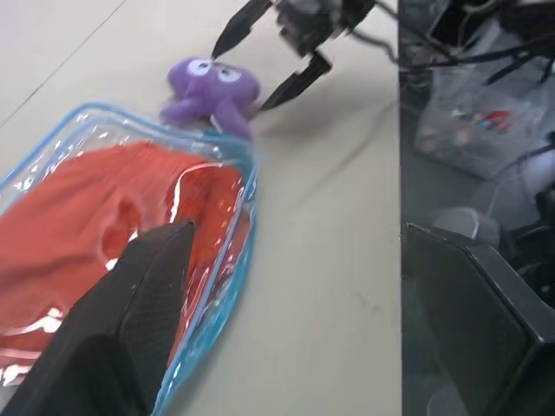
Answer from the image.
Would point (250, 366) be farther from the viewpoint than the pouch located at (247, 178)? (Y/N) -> N
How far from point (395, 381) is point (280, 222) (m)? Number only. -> 0.146
